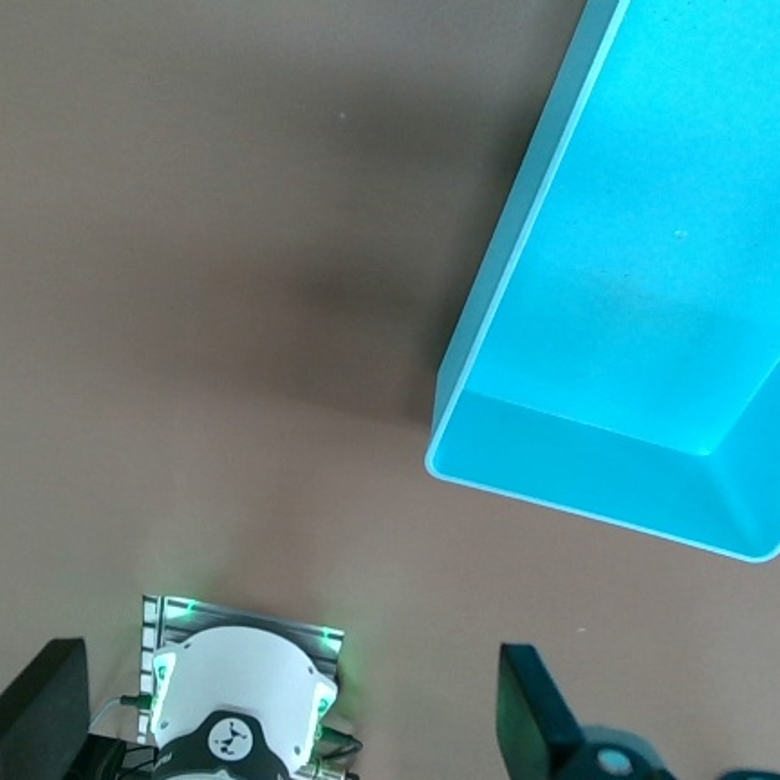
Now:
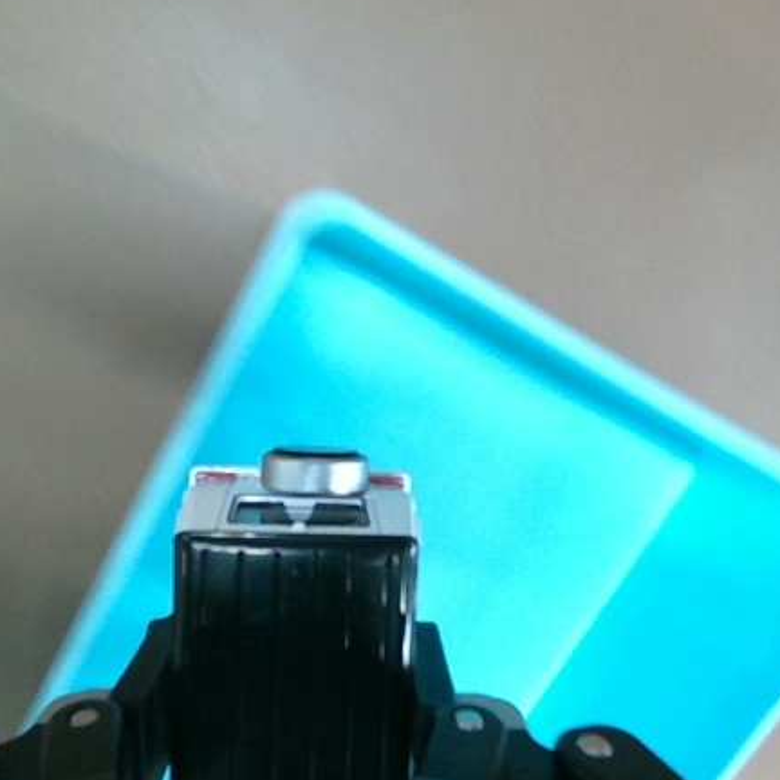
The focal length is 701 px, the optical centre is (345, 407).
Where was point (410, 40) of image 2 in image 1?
out of view
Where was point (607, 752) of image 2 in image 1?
on the gripper
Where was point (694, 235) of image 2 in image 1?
out of view
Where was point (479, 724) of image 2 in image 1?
on the gripper
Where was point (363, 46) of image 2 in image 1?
out of view
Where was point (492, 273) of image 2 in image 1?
out of view
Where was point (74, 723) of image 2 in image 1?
on the gripper
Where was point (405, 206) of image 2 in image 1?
out of view
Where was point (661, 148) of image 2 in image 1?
out of view
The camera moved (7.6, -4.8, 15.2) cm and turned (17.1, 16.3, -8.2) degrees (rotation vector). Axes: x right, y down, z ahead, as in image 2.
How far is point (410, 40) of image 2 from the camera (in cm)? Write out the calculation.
Match in image 1: out of view, so can't triangulate
Depth ≈ 27.2 cm
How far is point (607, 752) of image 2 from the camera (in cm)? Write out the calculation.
Match in image 1: it moves with the camera, so can't triangulate
Depth ≈ 10.5 cm
